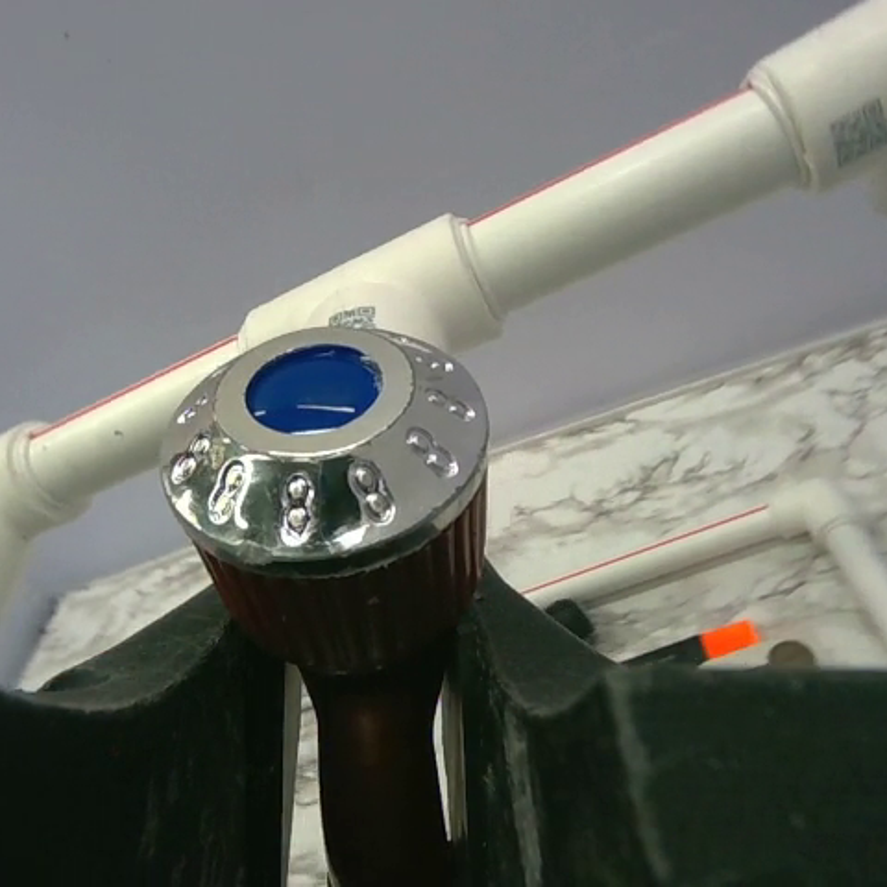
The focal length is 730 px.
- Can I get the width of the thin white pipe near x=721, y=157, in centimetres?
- 2 centimeters
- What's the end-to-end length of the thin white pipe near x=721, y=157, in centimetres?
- 7 centimeters
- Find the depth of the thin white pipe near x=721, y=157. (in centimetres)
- 15 centimeters
